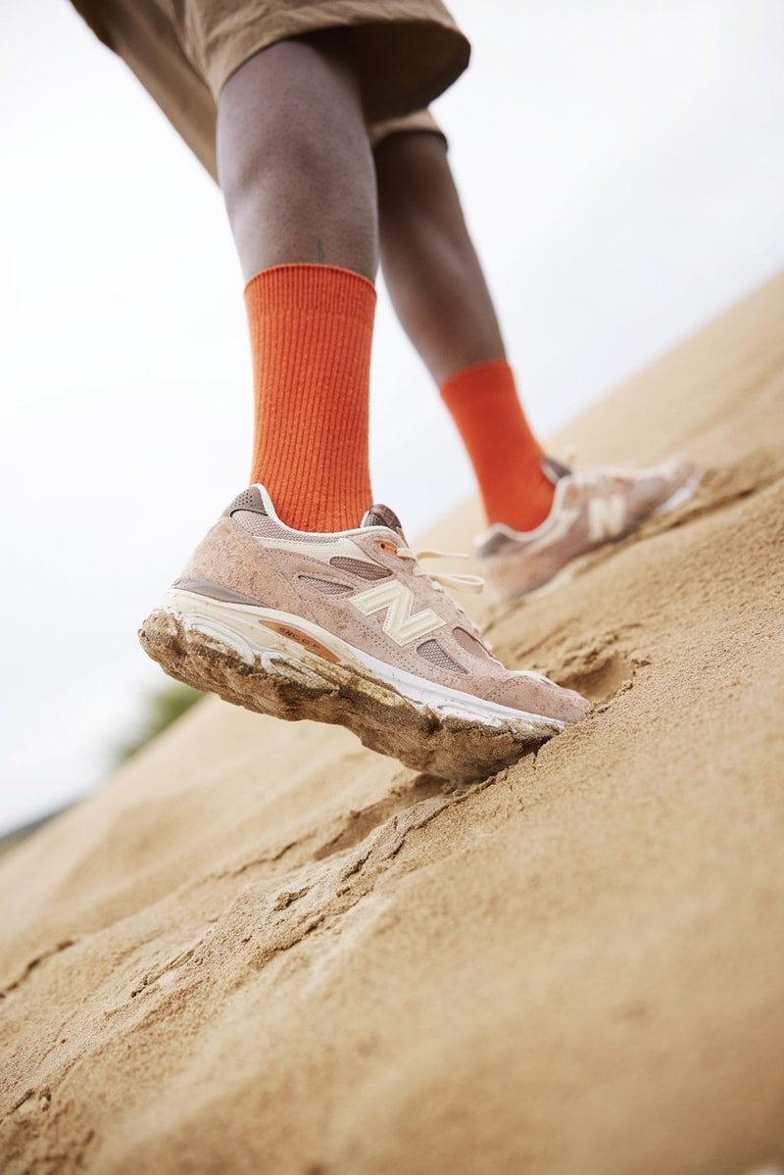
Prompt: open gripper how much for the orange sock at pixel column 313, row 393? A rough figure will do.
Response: The physical width of the orange sock at pixel column 313, row 393 comes out to 78 mm.

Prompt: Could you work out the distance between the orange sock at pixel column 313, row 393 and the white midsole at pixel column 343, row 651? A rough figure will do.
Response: The orange sock at pixel column 313, row 393 and the white midsole at pixel column 343, row 651 are 187 mm apart.

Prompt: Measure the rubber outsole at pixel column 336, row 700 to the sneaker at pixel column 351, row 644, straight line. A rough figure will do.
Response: From the rubber outsole at pixel column 336, row 700 to the sneaker at pixel column 351, row 644 it is 37 mm.

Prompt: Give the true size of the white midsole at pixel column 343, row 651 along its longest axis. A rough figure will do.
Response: Physically, the white midsole at pixel column 343, row 651 is about 262 mm in length.

